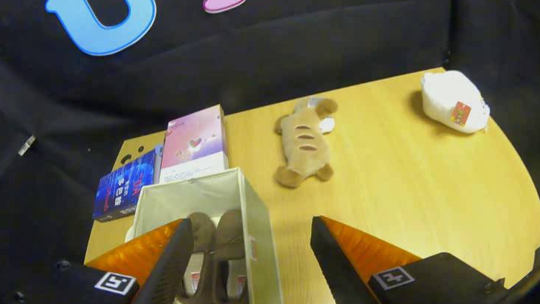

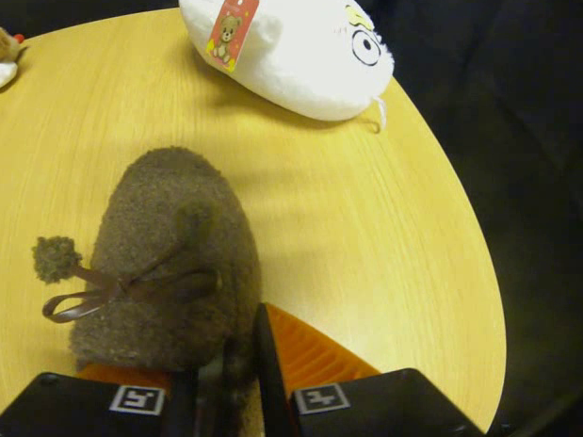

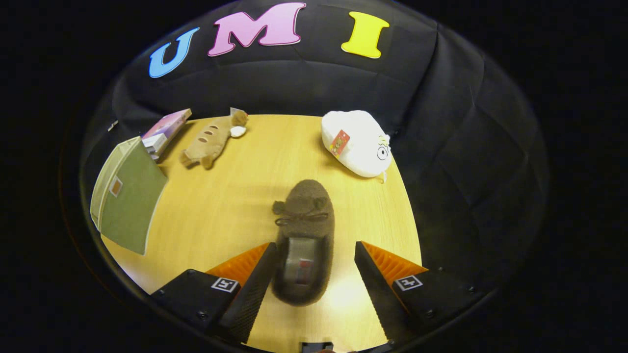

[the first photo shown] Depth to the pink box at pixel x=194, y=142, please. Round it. 22 inches
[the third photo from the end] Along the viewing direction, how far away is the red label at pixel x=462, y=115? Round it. 16 inches
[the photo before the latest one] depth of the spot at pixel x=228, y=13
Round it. 6 inches
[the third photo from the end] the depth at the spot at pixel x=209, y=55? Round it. 25 inches
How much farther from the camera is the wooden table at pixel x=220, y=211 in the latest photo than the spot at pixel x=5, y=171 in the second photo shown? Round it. 4 inches
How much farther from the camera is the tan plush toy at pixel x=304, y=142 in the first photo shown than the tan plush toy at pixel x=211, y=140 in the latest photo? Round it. 7 inches
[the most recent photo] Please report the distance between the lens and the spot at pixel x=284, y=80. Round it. 19 inches
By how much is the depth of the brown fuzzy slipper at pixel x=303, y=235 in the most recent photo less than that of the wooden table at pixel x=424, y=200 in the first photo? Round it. 8 inches
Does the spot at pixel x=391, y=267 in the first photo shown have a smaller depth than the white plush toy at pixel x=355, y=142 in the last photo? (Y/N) Y
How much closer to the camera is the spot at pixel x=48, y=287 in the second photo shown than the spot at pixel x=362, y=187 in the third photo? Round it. 8 inches
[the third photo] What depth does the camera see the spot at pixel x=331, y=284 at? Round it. 8 inches
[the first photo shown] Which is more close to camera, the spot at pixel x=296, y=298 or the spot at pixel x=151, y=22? the spot at pixel x=296, y=298
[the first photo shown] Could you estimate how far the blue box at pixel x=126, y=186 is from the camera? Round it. 23 inches
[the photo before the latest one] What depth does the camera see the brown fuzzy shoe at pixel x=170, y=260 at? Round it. 5 inches
